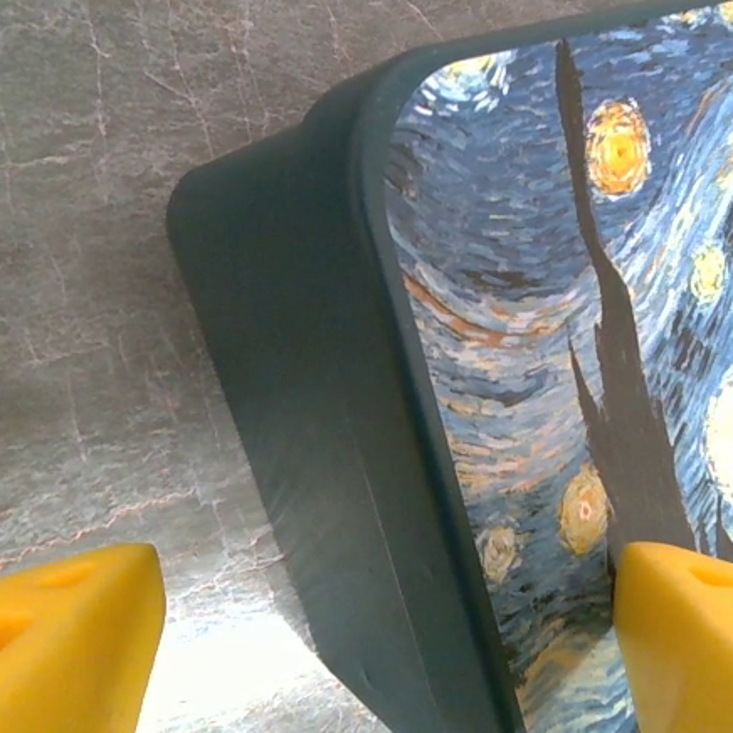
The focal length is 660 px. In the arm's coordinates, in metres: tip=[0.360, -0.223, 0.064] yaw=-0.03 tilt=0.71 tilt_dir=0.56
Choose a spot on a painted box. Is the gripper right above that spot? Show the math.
Painted box: at (335, 431)
Going straight down, the gripper lands at: (385, 575)
Error right in the picture ≈ -0.006 m
Error up in the picture ≈ 0.021 m
Picture right, in the arm's axes = (cos(yaw), sin(yaw)) = (cos(-0.03), sin(-0.03)) = (1.000, -0.030)
Picture up, in the arm's axes = (-sin(yaw), cos(yaw)) = (0.030, 1.000)
Move = error right × picture right + error up × picture up = -0.006 × (1.000, -0.030) + 0.021 × (0.030, 1.000) = (-0.005, 0.021) m
New position = tip + move = (0.360, -0.223) + (-0.005, 0.021) = (0.355, -0.202) m
Distance to move = √((-0.005)² + 0.021²) = 0.022 m
Lined up (within 0.02 m)? 0.022 ≥ 0.02, so no
